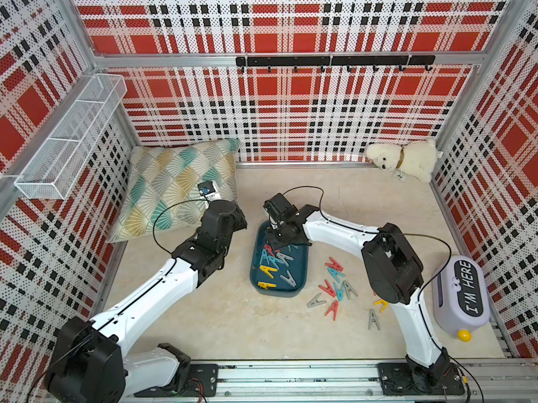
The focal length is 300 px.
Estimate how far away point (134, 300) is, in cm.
47.5
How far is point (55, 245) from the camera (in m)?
0.78
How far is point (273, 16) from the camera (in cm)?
83.9
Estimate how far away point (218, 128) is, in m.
1.16
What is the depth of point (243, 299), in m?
0.89
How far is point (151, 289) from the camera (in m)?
0.50
